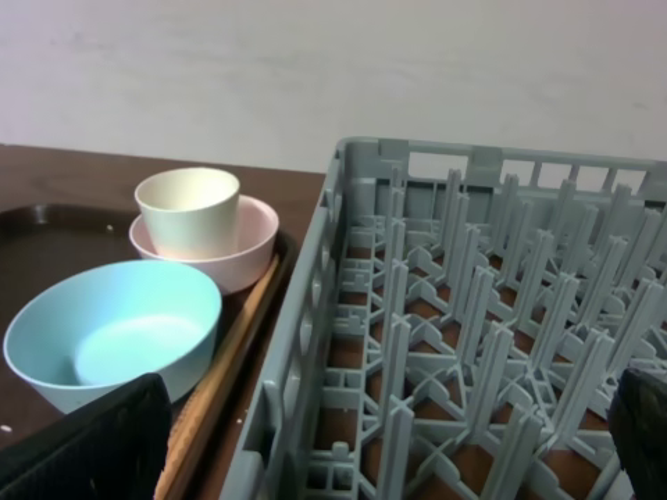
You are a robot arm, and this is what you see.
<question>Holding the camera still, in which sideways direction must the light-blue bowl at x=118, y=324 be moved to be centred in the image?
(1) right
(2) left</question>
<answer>1</answer>
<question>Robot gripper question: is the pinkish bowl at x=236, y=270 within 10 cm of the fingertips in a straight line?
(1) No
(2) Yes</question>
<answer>1</answer>
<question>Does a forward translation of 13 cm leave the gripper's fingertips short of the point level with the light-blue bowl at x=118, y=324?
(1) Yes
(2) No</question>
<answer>1</answer>
